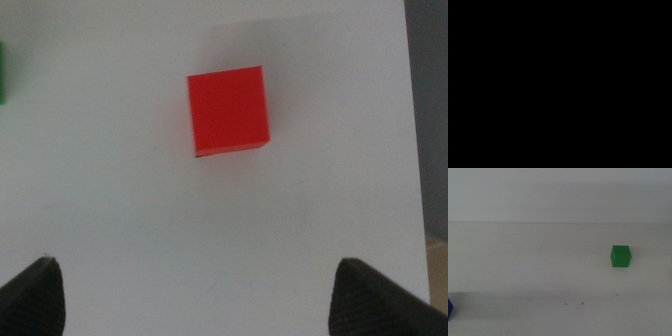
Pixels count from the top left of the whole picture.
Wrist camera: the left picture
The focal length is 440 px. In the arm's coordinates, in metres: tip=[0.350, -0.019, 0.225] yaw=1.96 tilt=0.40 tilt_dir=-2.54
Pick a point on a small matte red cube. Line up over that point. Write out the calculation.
Small matte red cube: at (228, 109)
Where the gripper would land: (207, 228)
Error right in the picture ≈ 0.014 m
Error up in the picture ≈ 0.082 m
Picture right, in the arm's axes = (cos(yaw), sin(yaw)) = (cos(1.96), sin(1.96)) = (-0.379, 0.925)
Picture up, in the arm's axes = (-sin(yaw), cos(yaw)) = (-0.925, -0.379)
Move = error right × picture right + error up × picture up = 0.014 × (-0.379, 0.925) + 0.082 × (-0.925, -0.379) = (-0.081, -0.018) m
New position = tip + move = (0.350, -0.019) + (-0.081, -0.018) = (0.269, -0.037) m
Distance to move = √((-0.081)² + (-0.018)²) = 0.083 m
Lined up already (within 0.02 m)? 0.083 ≥ 0.02, so no
